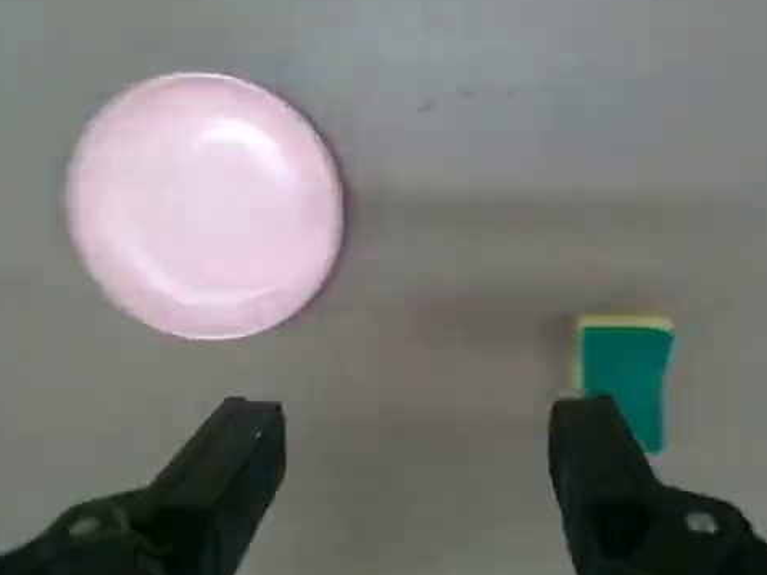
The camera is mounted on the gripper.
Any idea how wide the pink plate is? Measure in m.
Approx. 0.204 m
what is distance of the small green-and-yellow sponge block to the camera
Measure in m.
Approx. 0.459 m
